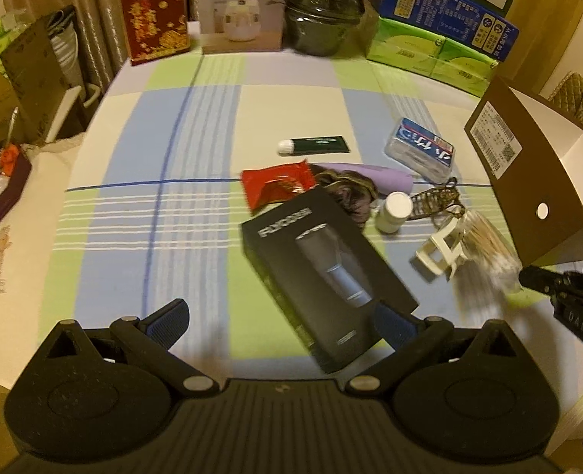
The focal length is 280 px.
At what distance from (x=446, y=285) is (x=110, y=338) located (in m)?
0.270

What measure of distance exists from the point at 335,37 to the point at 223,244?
364mm

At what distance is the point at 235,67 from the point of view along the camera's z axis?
1.195 ft

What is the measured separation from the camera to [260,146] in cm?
29.7

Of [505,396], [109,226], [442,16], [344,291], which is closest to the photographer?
[505,396]

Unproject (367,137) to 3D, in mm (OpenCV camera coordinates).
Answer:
(92, -119, 324)

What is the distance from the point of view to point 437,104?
389 millimetres

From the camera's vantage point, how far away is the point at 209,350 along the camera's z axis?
200mm

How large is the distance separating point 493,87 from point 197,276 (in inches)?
16.98

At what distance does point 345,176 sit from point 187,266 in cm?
15.2

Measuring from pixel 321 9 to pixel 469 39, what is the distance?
272mm

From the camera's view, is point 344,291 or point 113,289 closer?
point 344,291

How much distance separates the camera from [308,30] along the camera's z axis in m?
0.351

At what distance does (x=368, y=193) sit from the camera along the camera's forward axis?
235 mm

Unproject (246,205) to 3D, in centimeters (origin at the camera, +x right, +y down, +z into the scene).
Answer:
(-4.1, -2.9, 26.2)

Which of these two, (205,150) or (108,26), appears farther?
(108,26)

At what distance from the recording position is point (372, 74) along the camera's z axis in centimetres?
40.0

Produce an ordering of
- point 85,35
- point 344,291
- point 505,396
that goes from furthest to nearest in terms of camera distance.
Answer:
point 85,35 > point 344,291 > point 505,396

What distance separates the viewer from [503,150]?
11.37 inches

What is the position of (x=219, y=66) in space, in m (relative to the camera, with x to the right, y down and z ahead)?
(-0.105, -0.254, 0.364)

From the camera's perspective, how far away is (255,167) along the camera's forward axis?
11.14 inches

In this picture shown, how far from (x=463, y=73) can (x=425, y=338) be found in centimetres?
53.7

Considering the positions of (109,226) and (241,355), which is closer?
(241,355)
